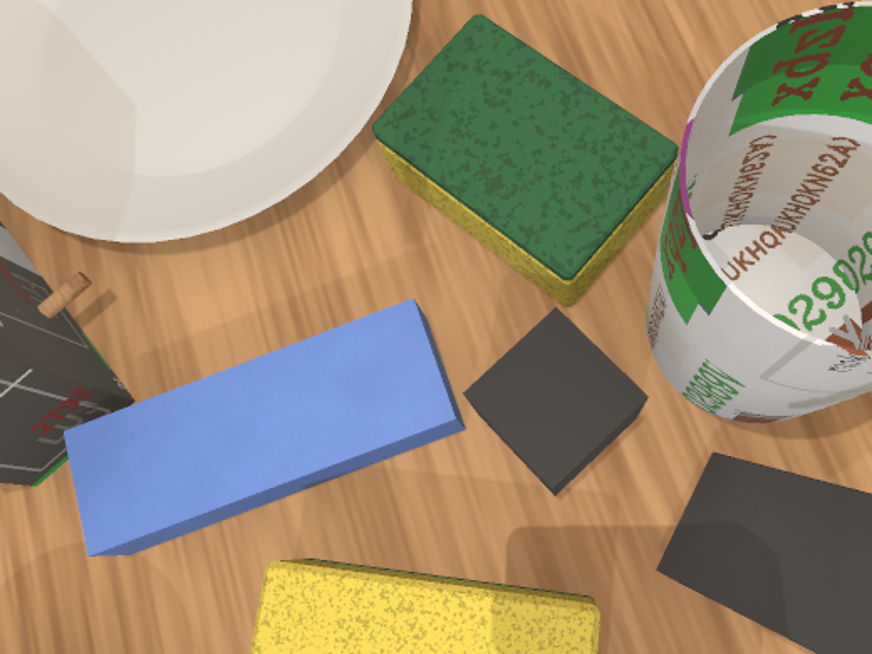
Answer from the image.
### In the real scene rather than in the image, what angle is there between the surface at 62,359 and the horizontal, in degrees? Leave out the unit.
90

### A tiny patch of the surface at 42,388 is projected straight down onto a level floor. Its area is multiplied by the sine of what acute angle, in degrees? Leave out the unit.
0

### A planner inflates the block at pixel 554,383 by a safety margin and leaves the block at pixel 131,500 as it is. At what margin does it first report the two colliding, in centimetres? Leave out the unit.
0.6

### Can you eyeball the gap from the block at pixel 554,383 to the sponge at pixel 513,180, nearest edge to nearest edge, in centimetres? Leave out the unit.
1.3

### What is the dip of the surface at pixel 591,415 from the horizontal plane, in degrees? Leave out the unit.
0

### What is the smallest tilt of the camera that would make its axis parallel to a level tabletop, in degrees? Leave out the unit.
70

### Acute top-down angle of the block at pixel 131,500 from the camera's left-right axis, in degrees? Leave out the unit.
19

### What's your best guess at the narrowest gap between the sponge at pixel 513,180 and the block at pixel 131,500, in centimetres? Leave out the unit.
3.5

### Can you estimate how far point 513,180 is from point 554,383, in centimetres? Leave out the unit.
7.2

